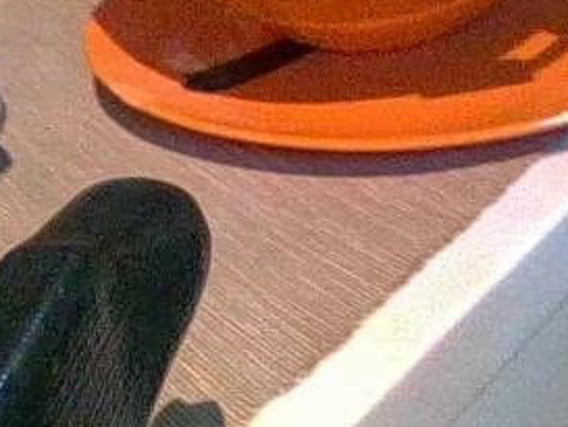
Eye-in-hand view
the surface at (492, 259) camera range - 21.0 centimetres
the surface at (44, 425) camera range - 6.9 centimetres
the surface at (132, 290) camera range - 8.3 centimetres
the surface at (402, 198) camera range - 23.3 centimetres
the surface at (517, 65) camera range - 25.2 centimetres
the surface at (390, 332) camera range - 20.1 centimetres
